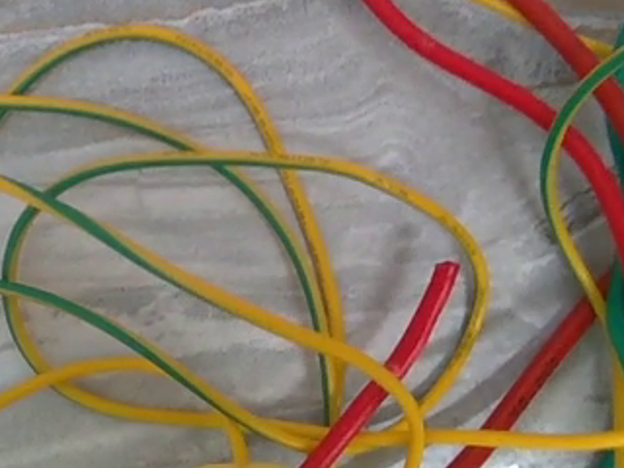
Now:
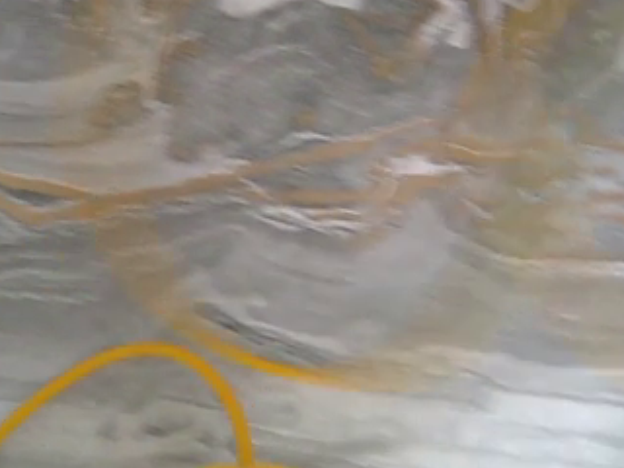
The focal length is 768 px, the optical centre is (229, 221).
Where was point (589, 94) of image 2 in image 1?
out of view
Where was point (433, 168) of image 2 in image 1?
out of view
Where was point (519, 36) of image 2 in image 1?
out of view
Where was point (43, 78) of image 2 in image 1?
out of view
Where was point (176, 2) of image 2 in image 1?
out of view
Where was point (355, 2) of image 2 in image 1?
out of view
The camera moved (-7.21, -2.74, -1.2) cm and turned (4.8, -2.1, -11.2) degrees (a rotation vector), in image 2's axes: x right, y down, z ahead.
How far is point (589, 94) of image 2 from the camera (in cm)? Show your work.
Same point in image 1: out of view, so can't triangulate
Estimated depth ≈ 12.0 cm
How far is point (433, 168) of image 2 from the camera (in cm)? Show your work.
Same point in image 1: out of view, so can't triangulate
Estimated depth ≈ 11.7 cm
